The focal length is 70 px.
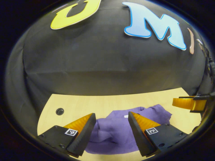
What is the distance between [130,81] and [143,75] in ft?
0.281

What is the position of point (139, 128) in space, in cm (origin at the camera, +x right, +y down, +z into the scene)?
(4.3, 7.7, 7.1)

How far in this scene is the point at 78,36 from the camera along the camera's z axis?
0.856ft

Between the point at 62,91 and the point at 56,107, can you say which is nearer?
the point at 56,107

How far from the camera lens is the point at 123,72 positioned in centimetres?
34.9

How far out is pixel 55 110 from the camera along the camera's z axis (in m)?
0.310

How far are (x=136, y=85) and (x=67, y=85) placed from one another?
0.437 meters

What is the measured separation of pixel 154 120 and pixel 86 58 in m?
0.470

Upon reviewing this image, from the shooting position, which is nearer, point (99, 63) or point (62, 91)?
point (99, 63)

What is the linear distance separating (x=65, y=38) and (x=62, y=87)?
35.5 cm

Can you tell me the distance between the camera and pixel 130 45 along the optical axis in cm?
26.3

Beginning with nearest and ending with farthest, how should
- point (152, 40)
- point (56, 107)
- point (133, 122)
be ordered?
point (133, 122) → point (152, 40) → point (56, 107)

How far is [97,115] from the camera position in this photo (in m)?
0.318

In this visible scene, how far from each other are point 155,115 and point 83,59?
1.533 ft

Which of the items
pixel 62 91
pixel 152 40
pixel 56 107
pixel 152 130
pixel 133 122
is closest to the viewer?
pixel 152 130

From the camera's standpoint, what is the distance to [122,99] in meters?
0.406

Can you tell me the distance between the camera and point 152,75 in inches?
13.55

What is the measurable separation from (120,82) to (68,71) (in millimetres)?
303

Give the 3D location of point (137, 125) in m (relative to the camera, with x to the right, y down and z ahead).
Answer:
(0.045, 0.077, 0.080)

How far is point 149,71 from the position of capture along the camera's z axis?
1.086 ft

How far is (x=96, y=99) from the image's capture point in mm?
411

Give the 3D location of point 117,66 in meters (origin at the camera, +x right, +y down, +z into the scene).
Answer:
(0.047, -0.076, 0.333)
